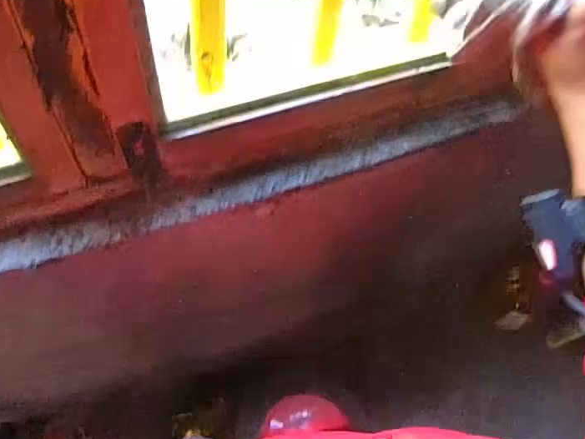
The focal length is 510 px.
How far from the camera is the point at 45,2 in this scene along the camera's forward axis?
0.258m

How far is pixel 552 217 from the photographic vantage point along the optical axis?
1.146 ft

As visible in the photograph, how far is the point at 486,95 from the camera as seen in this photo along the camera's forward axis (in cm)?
52.4

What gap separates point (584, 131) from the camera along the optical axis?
1.071 feet

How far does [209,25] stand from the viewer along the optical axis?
0.383 meters

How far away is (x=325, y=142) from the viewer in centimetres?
48.7
